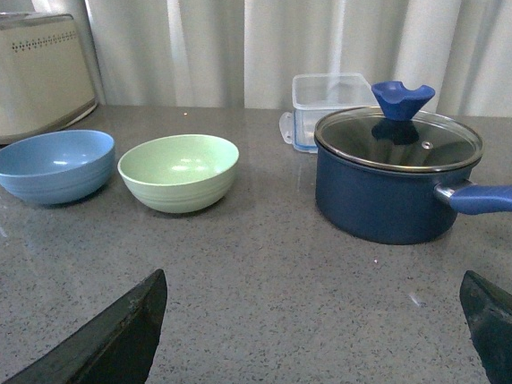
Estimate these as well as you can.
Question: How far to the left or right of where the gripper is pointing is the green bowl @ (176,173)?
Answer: 5.6 in left

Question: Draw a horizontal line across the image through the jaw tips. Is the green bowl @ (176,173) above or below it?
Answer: Above

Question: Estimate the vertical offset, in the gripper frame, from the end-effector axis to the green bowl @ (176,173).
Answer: 5.3 in down

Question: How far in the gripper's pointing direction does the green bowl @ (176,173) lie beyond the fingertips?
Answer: Approximately 13.7 in

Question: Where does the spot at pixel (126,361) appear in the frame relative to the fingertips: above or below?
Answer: Below

